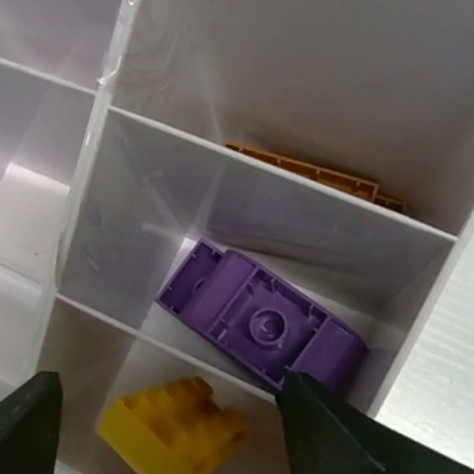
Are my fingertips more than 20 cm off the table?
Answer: no
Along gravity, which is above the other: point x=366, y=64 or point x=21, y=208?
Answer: point x=366, y=64
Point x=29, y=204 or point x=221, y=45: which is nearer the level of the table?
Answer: point x=29, y=204
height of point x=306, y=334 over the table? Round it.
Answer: approximately 5 cm
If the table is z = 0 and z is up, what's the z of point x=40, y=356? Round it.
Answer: approximately 8 cm
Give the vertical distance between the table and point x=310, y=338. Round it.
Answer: approximately 5 cm
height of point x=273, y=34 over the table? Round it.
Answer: approximately 9 cm
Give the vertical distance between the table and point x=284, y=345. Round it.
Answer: approximately 5 cm
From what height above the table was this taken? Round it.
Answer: approximately 25 cm
